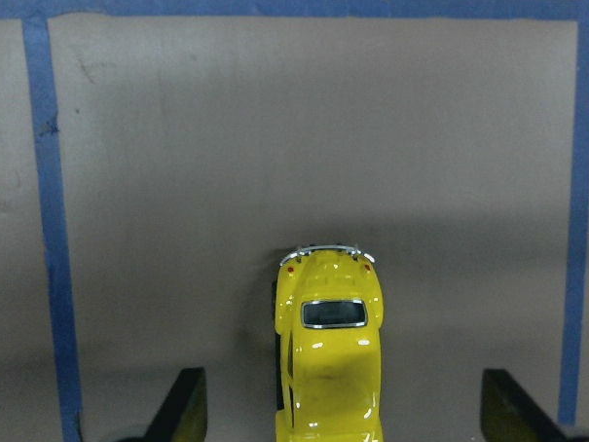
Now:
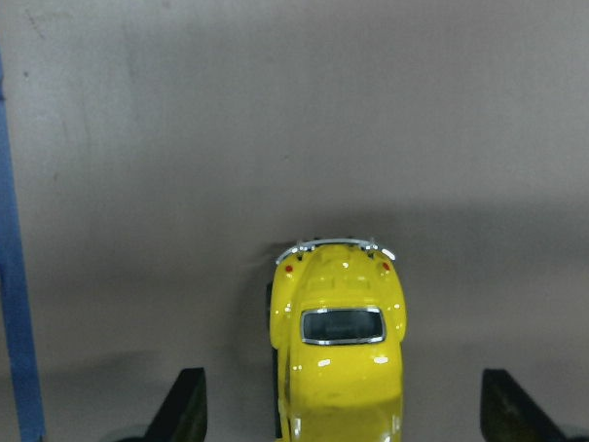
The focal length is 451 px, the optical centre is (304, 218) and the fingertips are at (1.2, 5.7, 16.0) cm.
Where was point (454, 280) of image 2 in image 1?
[421, 279]
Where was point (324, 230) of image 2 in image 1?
[318, 238]
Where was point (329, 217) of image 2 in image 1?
[322, 228]
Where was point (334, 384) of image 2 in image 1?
[327, 359]
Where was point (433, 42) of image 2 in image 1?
[404, 90]
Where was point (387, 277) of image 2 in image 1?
[368, 276]
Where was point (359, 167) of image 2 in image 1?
[346, 188]
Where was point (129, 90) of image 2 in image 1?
[161, 124]
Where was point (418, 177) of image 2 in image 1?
[392, 196]
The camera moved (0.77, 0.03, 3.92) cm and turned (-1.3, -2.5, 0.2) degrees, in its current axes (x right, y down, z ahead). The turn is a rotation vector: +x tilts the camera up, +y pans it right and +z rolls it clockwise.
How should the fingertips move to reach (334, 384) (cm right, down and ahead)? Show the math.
In image 1: (327, 359)
Lens distortion: small
Corrected for the turn = (327, 359) rotated by (1.3, 2.5, -0.2) degrees = (347, 348)
Parallax in y = 348 - 384 = -36 px
Pixels from centre = 348 - 218 = 130 px
Depth = (focal length × move down - pixels from centre × move ahead) / parallax = (451 × 0.03 - 130 × 3.92) / (-36) = (13.53 - 509.6) / (-36) = -496.07 / (-36) = 13.8 cm
Right of the camera = (x - centre x) × depth / focal length = (334 - 304) × 13.8 / 451 = 0.9 cm
Down from the camera = (y - centre y) × depth / focal length = (384 - 218) × 13.8 / 451 = 5.1 cm
Offset = (right, down, depth) - fingertips = (0.9, 5.1, 13.8) - (1.2, 5.7, 16.0) = (-0.3, -0.6, -2.2) cm
Would the fingertips close on that exact spot? yes
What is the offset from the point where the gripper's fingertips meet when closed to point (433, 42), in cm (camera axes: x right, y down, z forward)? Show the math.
In image 1: (404, 90)
Lens distortion: small
Corrected for the turn = (404, 90) rotated by (1.3, 2.5, -0.2) degrees = (425, 77)
Parallax in y = 77 - 42 = 35 px
Pixels from centre = 77 - 218 = -141 px
Depth = (focal length × move down - pixels from centre × move ahead) / parallax = (451 × 0.03 - (-141) × 3.92) / 35 = (13.53 - (-552.72)) / 35 = 566.25 / 35 = 16.2 cm
Right of the camera = (x - centre x) × depth / focal length = (433 - 304) × 16.2 / 451 = 4.6 cm
Down from the camera = (y - centre y) × depth / focal length = (42 - 218) × 16.2 / 451 = -6.3 cm
Offset = (right, down, depth) - fingertips = (4.6, -6.3, 16.2) - (1.2, 5.7, 16.0) = (3.4, -12.0, 0.2) cm
Would the fingertips close on that exact spot? no
